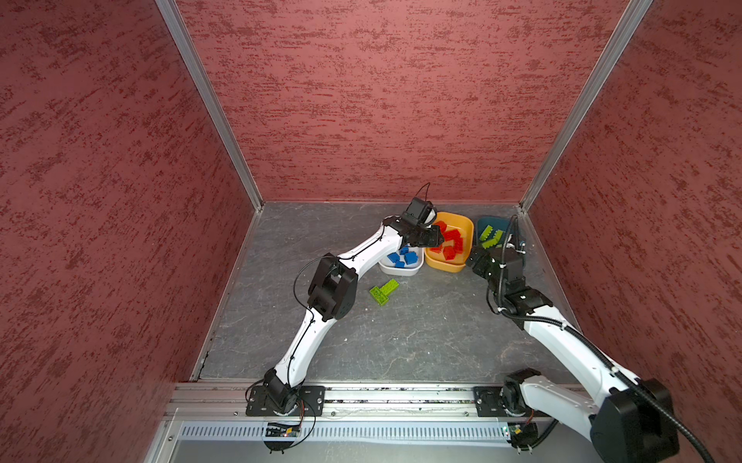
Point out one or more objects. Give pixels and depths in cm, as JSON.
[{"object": "green lego brick", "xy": [497, 237], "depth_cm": 108.8}, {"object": "narrow green lego brick", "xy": [378, 295], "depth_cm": 94.2}, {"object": "green lego brick long", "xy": [389, 287], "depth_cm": 96.3}]
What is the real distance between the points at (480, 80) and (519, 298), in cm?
66.3
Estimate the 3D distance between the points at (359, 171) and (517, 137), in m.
0.61
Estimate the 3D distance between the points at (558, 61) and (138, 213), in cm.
119.5
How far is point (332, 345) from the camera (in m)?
0.85
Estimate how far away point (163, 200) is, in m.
0.73
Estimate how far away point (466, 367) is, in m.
0.82
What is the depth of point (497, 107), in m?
0.93
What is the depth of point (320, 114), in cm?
95.0
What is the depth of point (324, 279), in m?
0.61
